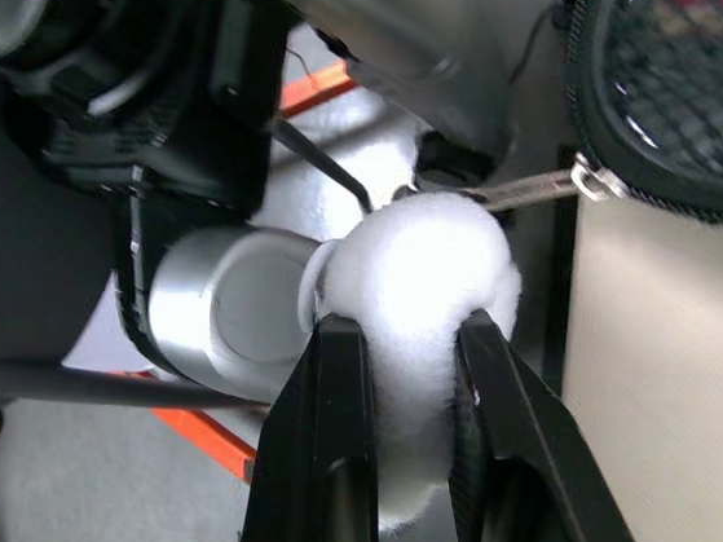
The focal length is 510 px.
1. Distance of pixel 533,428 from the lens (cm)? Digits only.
6.7
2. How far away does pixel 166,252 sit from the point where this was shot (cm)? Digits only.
22.4
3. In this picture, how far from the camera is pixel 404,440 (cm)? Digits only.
8.3
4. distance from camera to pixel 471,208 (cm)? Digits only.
9.4
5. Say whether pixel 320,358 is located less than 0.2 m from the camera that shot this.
yep
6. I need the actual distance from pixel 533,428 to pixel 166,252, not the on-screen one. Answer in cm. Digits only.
19.3
